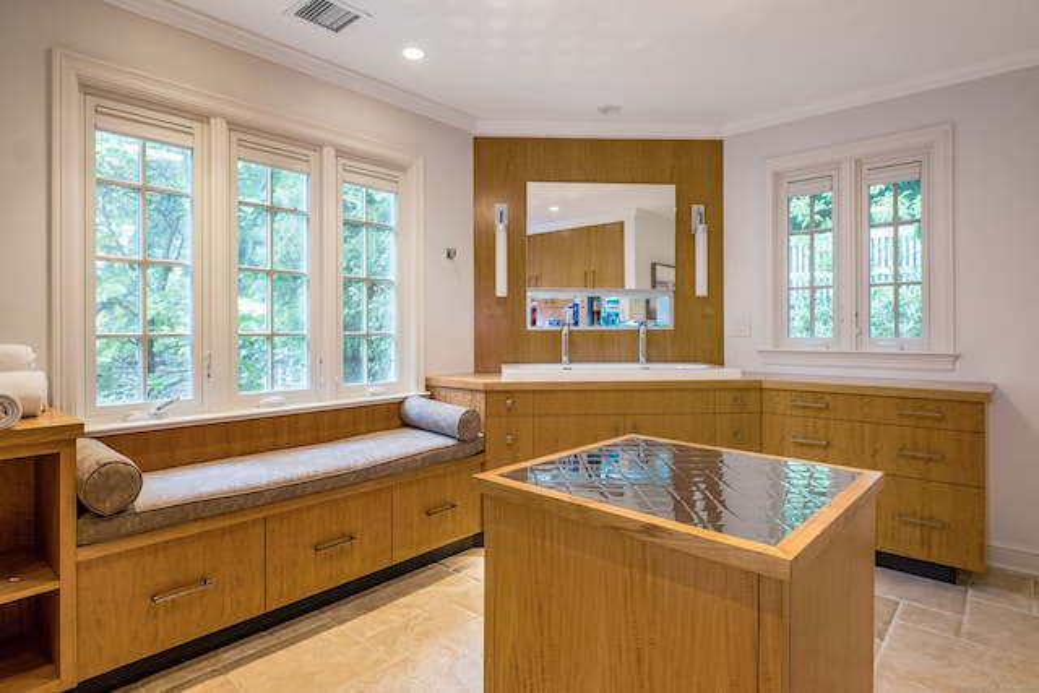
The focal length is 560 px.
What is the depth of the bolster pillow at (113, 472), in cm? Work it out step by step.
Opposite edges: (98, 439), (98, 516)
Real span: about 24.0 cm
Span in pixels = 516 - 439 = 77 px
Depth = focal length * real span / span in pixels = 560 * 24.0 / 77 = 174.5 cm
